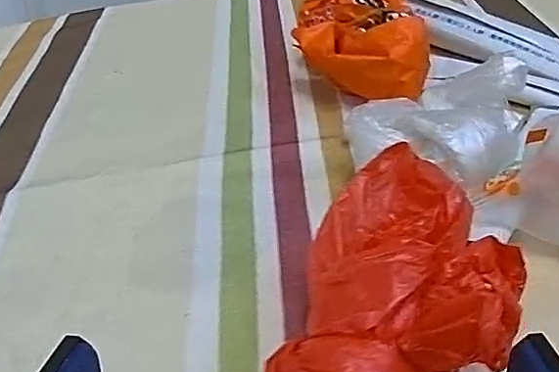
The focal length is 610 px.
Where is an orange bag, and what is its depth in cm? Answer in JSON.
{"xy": [361, 33], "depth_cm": 26.6}
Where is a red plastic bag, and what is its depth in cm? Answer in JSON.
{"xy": [410, 303], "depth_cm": 12.9}
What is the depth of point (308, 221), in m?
0.219
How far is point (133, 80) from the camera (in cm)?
32.1
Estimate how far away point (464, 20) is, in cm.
30.6
